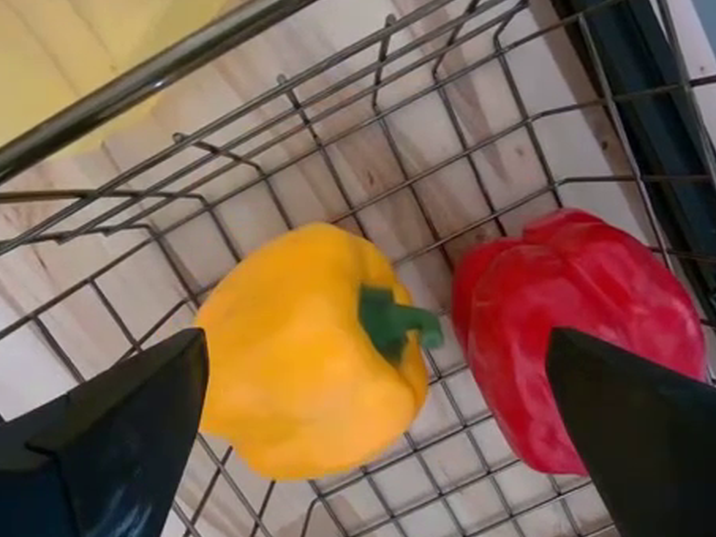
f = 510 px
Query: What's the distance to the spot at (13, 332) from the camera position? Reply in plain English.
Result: The range from the camera to the spot at (13, 332) is 8.1 in.
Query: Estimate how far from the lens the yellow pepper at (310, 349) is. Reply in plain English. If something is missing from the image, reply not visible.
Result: The yellow pepper at (310, 349) sits 5.4 in from the camera.
